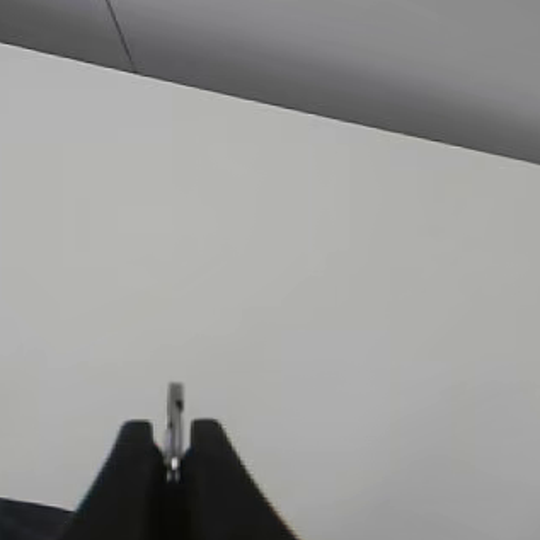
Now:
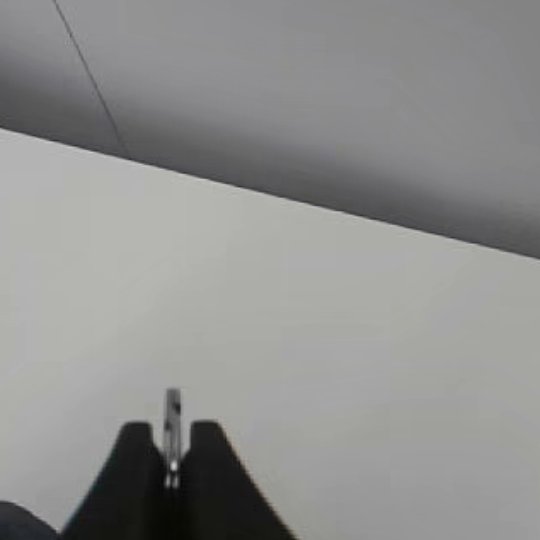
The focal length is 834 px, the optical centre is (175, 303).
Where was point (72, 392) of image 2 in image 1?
[89, 319]
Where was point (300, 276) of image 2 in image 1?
[332, 200]
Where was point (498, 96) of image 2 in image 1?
out of view
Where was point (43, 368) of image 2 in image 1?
[57, 294]
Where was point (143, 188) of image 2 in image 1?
[160, 109]
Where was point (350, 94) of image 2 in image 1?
[392, 3]
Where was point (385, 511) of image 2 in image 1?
[429, 440]
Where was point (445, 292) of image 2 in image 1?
[488, 216]
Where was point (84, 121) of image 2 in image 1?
[91, 43]
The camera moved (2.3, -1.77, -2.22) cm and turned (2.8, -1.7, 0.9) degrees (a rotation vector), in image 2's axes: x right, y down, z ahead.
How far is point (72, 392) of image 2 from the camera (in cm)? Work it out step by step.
In image 1: (89, 319)
Lens distortion: small
Corrected for the turn = (89, 319) rotated by (-2.8, 1.7, -0.9) degrees = (114, 361)
Disparity in x = 114 - 72 = 42 px
Pixels from centre = 114 - 175 = -61 px
Depth = (focal length * move right - pixels from centre * move ahead) / disparity = (834 * 2.3 - (-61) * (-2.22)) / 42 = (1918.2 - 135.42) / 42 = 1782.78 / 42 = 42.4 cm
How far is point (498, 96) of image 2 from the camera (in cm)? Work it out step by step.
In image 1: out of view, so can't triangulate
Depth ≈ 35.3 cm
